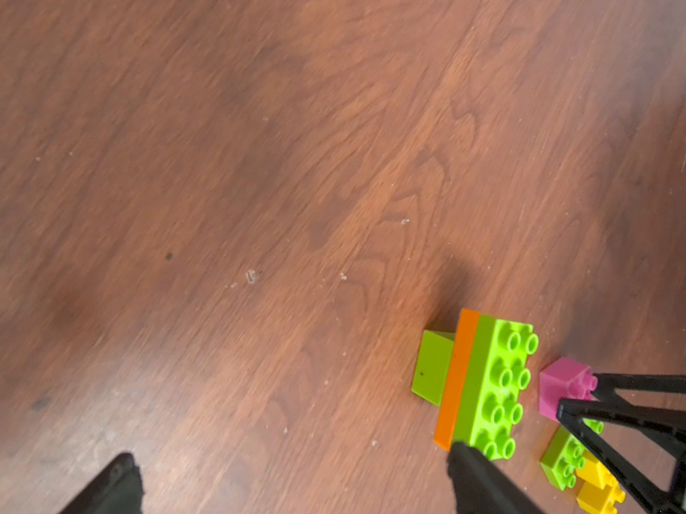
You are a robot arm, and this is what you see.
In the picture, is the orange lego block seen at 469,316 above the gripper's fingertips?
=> yes
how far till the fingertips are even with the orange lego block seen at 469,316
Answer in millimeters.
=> about 89 mm
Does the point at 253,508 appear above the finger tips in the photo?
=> no
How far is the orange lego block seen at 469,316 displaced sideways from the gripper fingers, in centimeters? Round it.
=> right 8 cm
